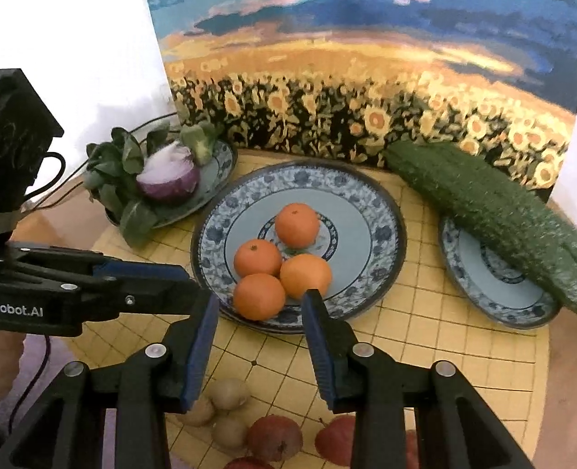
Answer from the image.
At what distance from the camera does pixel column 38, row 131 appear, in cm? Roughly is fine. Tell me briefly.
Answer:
Maybe 11 cm.
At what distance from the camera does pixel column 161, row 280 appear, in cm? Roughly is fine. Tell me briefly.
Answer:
Maybe 12 cm.
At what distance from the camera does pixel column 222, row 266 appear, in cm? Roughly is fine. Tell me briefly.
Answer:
Maybe 22 cm.
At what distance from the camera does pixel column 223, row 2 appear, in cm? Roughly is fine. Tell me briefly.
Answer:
Maybe 22 cm.
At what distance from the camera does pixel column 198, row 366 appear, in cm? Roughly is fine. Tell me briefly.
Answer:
Maybe 8 cm.
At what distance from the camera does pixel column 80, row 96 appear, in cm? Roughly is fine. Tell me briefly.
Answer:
Maybe 32 cm.
